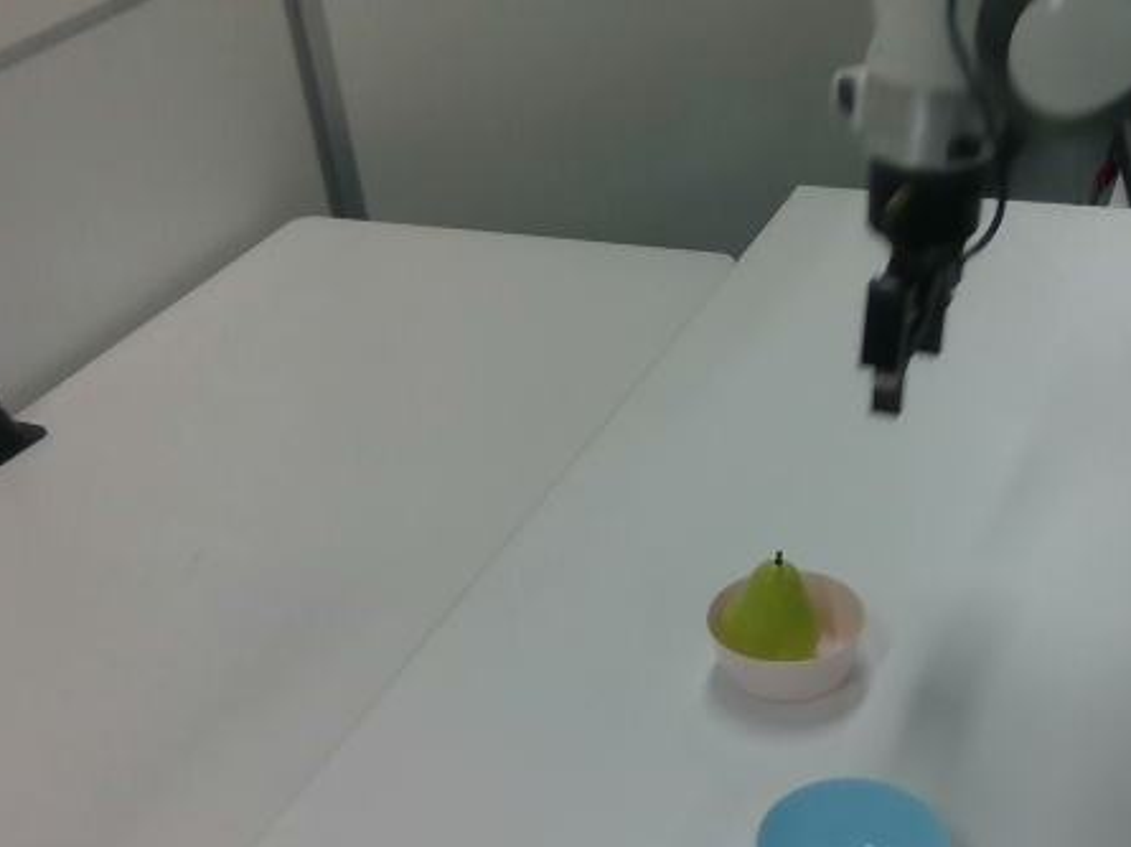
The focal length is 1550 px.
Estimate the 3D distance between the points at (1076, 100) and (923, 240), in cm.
18.1
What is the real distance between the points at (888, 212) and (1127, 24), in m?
0.223
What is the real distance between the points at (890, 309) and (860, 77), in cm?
14.6
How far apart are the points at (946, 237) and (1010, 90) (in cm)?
16.0
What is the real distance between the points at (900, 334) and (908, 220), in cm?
7.1
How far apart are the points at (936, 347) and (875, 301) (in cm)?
14.1
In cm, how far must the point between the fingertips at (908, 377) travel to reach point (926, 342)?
4.4
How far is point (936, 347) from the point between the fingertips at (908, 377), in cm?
4.4
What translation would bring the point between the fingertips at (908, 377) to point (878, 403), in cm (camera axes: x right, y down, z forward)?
-2.6, 2.3, -4.3
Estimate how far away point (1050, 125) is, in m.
0.844
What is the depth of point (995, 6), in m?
0.823
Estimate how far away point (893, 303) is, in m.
0.983
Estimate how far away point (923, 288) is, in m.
1.017
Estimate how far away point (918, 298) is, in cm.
101.8
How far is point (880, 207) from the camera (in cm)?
99.0
